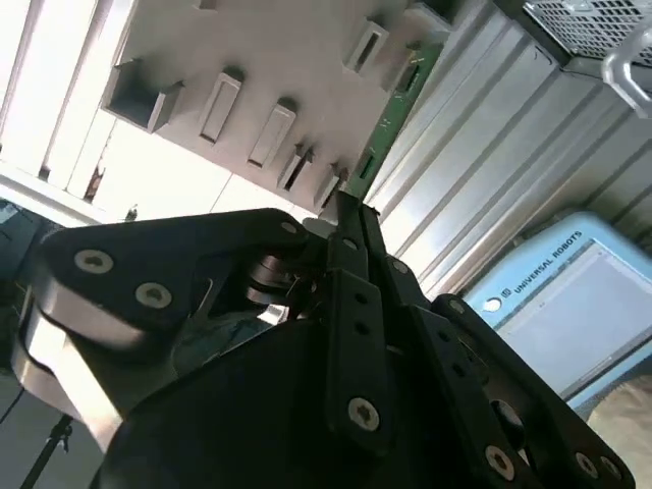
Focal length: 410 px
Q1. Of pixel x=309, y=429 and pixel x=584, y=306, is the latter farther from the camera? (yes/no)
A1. Yes

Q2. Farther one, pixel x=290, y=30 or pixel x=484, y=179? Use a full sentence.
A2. Of the two, pixel x=290, y=30 and pixel x=484, y=179, the farther is pixel x=484, y=179.

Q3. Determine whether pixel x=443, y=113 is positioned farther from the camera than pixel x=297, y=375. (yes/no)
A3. Yes

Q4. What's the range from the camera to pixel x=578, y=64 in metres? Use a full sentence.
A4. The camera is separated from pixel x=578, y=64 by 0.307 m.

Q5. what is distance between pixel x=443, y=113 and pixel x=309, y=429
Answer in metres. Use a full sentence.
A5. The vector from pixel x=443, y=113 to pixel x=309, y=429 has a length of 0.322 m.

